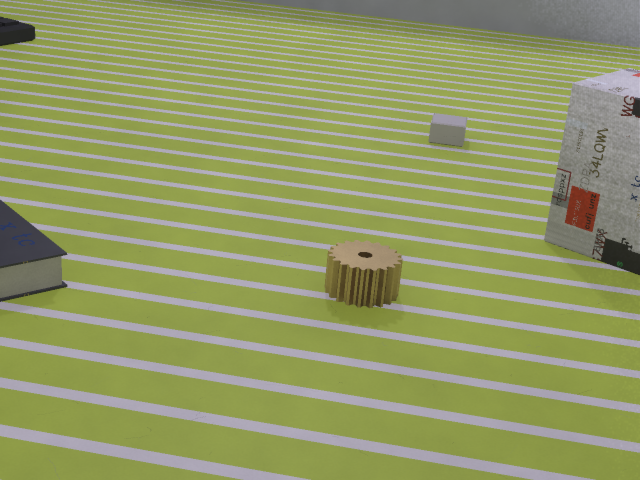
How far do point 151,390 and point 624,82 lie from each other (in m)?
0.304

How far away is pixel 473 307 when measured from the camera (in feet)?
1.565

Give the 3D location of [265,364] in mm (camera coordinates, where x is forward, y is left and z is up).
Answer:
(411, 22, -50)

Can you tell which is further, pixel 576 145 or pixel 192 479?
pixel 576 145

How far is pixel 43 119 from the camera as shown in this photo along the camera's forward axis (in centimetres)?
69.1

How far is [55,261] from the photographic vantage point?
0.454 metres

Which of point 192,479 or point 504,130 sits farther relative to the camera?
point 504,130

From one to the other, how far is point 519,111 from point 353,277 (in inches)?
15.91

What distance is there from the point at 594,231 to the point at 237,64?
0.435 m

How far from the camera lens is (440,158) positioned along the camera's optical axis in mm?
686

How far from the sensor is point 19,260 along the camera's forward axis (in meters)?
0.443

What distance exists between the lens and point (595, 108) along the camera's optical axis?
52.3 cm

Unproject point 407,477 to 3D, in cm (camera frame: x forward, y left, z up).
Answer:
(34.9, -3.0, -8.1)

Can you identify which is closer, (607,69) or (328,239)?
(328,239)

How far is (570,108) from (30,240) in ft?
0.916

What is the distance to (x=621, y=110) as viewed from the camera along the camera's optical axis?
51.4 cm

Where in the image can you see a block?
(447,130)

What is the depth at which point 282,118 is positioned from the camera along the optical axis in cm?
74.3
